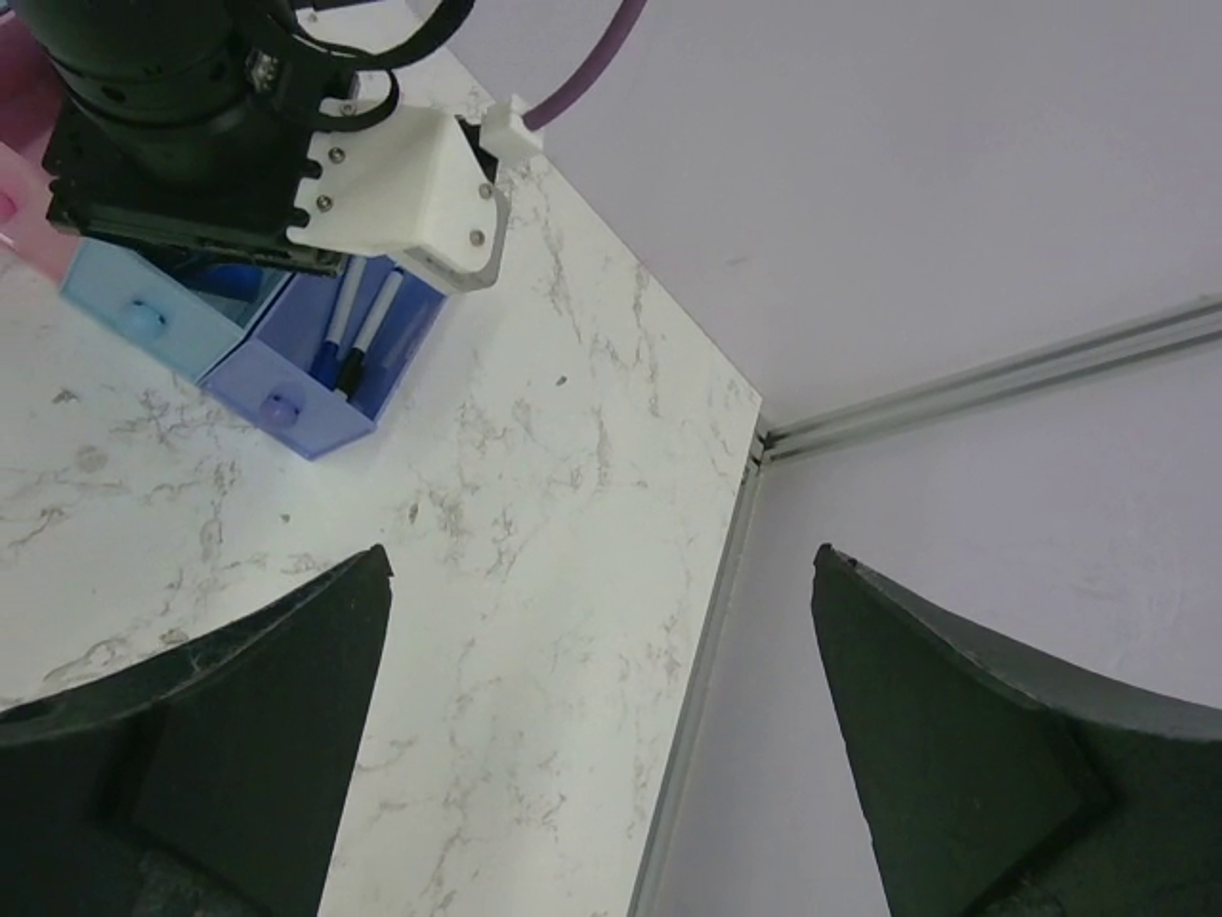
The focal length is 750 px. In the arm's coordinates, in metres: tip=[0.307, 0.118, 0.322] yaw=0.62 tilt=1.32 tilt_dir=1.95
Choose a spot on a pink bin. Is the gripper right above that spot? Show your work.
Pink bin: pixel (31, 94)
Spot straight below the gripper: (173, 669)
Error right in the image ≈ -0.118 m
Error up in the image ≈ 0.272 m
Image right, in the arm's axes = (cos(yaw), sin(yaw)) = (cos(0.62), sin(0.62)) = (0.814, 0.581)
Image up, in the arm's axes = (-sin(yaw), cos(yaw)) = (-0.581, 0.814)
Move = error right * image right + error up * image up = -0.118 * (0.814, 0.581) + 0.272 * (-0.581, 0.814) = (-0.254, 0.153) m
Target = tip + move = (0.307, 0.118) + (-0.254, 0.153) = (0.053, 0.271) m
Length of the move = sqrt((-0.254)^2 + 0.153^2) = 0.297 m
Lined up (within 0.02 m)? 0.297 >= 0.02, so no
